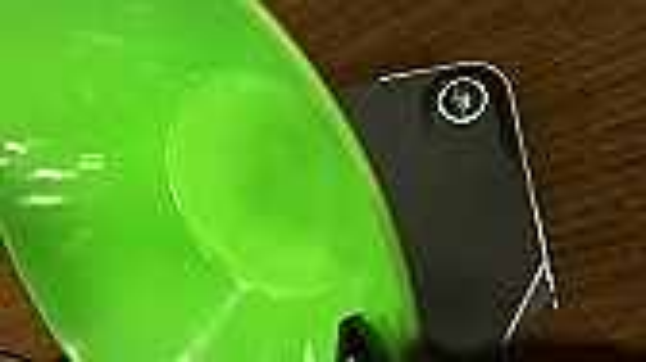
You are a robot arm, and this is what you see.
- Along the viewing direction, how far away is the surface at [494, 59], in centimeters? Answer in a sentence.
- The z-distance from the camera to the surface at [494, 59] is 63.5 centimeters.
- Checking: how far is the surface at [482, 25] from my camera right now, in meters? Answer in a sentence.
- From the viewpoint of this photo, the surface at [482, 25] is 0.633 meters away.
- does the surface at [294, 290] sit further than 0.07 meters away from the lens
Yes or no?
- yes
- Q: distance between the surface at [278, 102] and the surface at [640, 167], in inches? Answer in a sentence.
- As the crow flies, the surface at [278, 102] to the surface at [640, 167] is 25.6 inches.
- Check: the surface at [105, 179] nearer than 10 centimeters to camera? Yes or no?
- no
